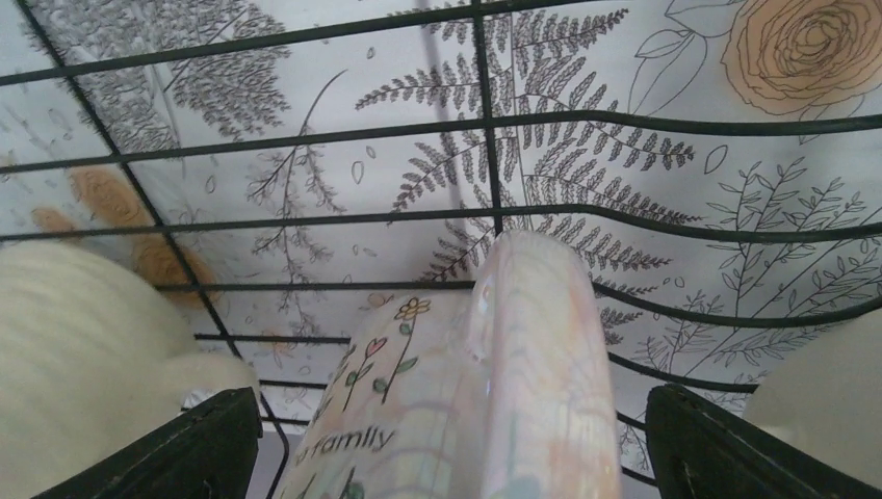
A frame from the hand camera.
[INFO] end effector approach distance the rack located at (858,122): 49 mm
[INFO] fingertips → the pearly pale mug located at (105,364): 125 mm
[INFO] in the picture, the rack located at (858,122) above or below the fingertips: above
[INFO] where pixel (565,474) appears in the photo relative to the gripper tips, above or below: below
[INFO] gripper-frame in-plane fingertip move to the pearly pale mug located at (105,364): left: 114 mm, down: 26 mm
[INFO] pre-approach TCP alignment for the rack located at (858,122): right: 106 mm, up: 52 mm
